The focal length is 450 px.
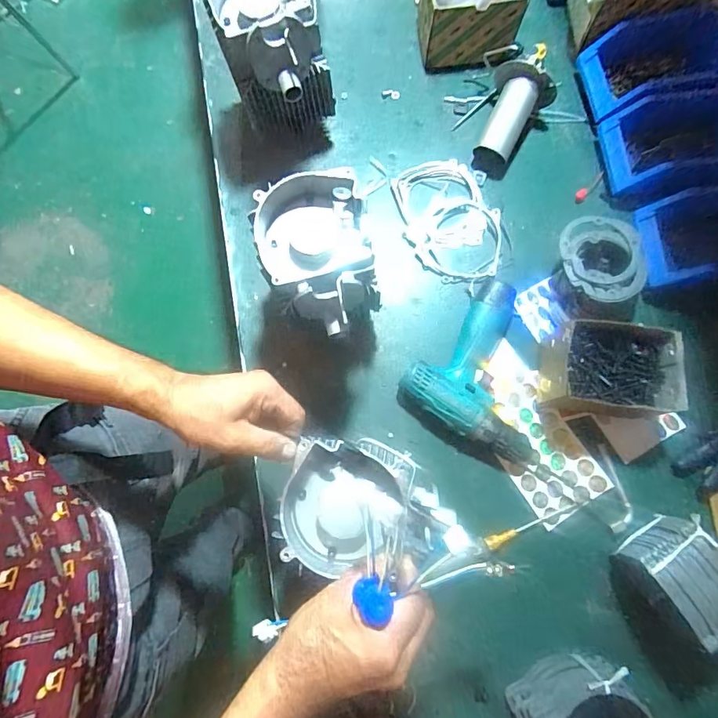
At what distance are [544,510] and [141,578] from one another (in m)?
0.482

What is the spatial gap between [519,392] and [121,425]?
53.2cm

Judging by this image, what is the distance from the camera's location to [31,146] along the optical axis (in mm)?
1468

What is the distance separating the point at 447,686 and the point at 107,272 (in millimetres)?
1468

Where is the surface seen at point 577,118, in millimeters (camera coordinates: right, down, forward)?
(337, -371, 696)

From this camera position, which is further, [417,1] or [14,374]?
[417,1]

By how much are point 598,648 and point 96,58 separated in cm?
203.0

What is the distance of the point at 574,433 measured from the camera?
60.6 centimetres

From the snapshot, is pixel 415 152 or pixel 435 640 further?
pixel 415 152

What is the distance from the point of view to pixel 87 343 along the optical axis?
35.9cm

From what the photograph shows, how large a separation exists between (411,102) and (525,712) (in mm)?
841

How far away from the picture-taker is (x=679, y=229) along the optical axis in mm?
606

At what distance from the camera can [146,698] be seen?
19.81 inches

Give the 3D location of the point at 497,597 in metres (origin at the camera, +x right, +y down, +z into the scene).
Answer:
(0.176, 0.304, 0.574)

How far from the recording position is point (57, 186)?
4.779ft

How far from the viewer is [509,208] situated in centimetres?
68.0

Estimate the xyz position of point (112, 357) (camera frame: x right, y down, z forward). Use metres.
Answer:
(-0.200, -0.001, 0.366)

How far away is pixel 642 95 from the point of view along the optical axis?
63.6cm

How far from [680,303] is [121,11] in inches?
76.52

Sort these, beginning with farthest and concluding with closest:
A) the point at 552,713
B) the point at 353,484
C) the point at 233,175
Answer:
the point at 233,175, the point at 552,713, the point at 353,484

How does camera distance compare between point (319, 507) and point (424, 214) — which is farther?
point (424, 214)

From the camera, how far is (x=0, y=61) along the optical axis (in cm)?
148.4

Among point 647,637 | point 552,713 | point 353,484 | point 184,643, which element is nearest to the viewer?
point 353,484
